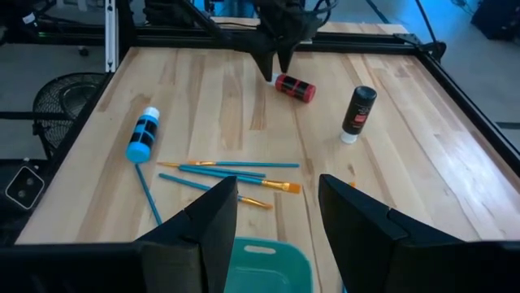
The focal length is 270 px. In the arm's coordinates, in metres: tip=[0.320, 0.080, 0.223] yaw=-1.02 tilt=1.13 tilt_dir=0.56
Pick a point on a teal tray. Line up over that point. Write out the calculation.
Teal tray: at (270, 265)
Spot straight below the gripper: below the image
Gap right in the image: about 0.001 m
Gap up in the image: about 0.045 m
Image right, in the arm's axes = (cos(yaw), sin(yaw)) = (cos(-1.02), sin(-1.02)) = (0.523, -0.852)
Image up, in the arm's axes = (-sin(yaw), cos(yaw)) = (0.852, 0.523)
Move = gap right * image right + gap up * image up = 0.001 * (0.523, -0.852) + 0.045 * (0.852, 0.523) = (0.039, 0.023) m
New position = tip + move = (0.320, 0.080) + (0.039, 0.023) = (0.359, 0.103) m
Distance to move = sqrt(0.039^2 + 0.023^2) = 0.045 m
Lined up to begin with (within 0.02 m)? 0.045 >= 0.02, so no
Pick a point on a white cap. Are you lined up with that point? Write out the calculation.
White cap: at (349, 137)
Spot straight below the gripper: below the image
Gap right in the image: about 0.141 m
Gap up in the image: about 0.257 m
Image right, in the arm's axes = (cos(yaw), sin(yaw)) = (cos(-1.02), sin(-1.02)) = (0.523, -0.852)
Image up, in the arm's axes = (-sin(yaw), cos(yaw)) = (0.852, 0.523)
Move = gap right * image right + gap up * image up = 0.141 * (0.523, -0.852) + 0.257 * (0.852, 0.523) = (0.293, 0.014) m
New position = tip + move = (0.320, 0.080) + (0.293, 0.014) = (0.613, 0.094) m
Distance to move = sqrt(0.293^2 + 0.014^2) = 0.293 m
Lined up (within 0.02 m)? 0.293 >= 0.02, so no
